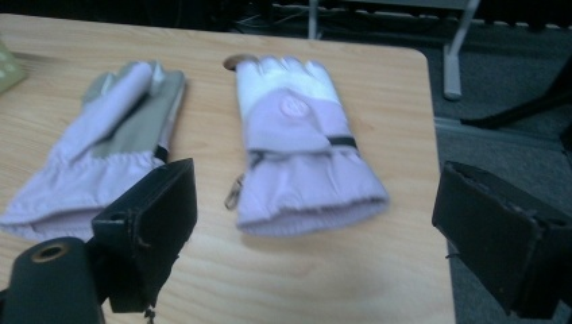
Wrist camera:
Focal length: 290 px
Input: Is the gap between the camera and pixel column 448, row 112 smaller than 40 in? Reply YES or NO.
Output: NO
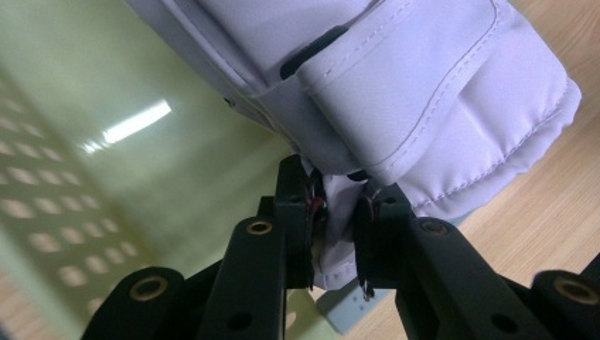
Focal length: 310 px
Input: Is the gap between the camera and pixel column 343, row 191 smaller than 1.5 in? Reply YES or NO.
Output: NO
